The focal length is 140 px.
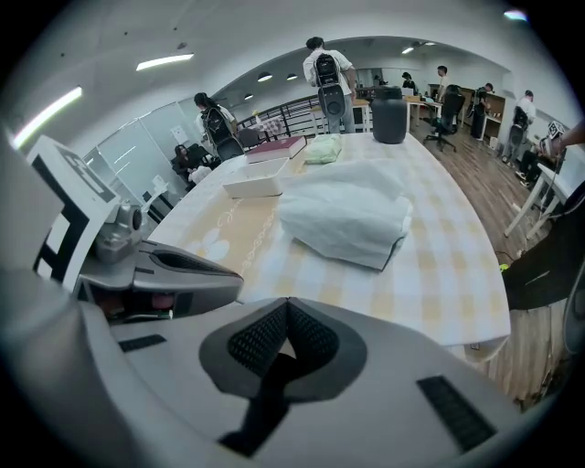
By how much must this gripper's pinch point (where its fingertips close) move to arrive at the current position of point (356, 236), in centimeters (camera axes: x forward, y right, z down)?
(3.3, 7.8, -4.7)

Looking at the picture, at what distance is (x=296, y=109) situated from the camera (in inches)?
119.99

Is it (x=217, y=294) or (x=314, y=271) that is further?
(x=314, y=271)

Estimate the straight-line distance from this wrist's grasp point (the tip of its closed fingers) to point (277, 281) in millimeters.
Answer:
116

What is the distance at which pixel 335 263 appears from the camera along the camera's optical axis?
0.21 meters

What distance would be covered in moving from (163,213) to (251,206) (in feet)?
10.05

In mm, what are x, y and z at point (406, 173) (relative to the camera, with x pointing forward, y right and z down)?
(289, 307, -154)

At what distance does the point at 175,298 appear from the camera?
72mm

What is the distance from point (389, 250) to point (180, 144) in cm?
393.2

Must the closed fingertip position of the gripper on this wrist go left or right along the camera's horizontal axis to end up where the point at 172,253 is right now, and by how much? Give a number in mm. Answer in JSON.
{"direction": "left", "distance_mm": 106}

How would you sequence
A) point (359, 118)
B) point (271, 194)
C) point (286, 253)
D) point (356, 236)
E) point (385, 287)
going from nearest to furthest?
1. point (356, 236)
2. point (385, 287)
3. point (286, 253)
4. point (271, 194)
5. point (359, 118)

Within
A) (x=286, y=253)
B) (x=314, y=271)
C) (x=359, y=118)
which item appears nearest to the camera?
(x=314, y=271)

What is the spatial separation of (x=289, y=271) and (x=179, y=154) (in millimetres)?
3703

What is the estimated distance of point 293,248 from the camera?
24.9 centimetres

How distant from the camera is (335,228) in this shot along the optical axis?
0.493ft

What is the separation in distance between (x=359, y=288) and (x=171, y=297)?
207mm

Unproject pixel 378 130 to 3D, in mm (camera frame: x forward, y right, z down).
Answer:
(410, 340, -390)

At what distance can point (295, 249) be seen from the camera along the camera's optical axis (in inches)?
9.68

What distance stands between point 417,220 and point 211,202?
629 millimetres

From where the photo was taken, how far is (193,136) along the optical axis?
279.1 centimetres

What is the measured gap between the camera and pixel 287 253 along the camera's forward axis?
24.6cm

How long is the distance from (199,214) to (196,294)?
1.574 ft

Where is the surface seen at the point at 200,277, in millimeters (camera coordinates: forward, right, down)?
(98, -74, 38)

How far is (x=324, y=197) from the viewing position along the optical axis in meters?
0.16

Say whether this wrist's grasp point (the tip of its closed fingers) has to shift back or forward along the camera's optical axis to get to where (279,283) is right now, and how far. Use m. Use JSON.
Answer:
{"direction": "forward", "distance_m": 0.107}

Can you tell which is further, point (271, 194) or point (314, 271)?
point (271, 194)

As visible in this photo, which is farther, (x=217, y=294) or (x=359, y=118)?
(x=359, y=118)
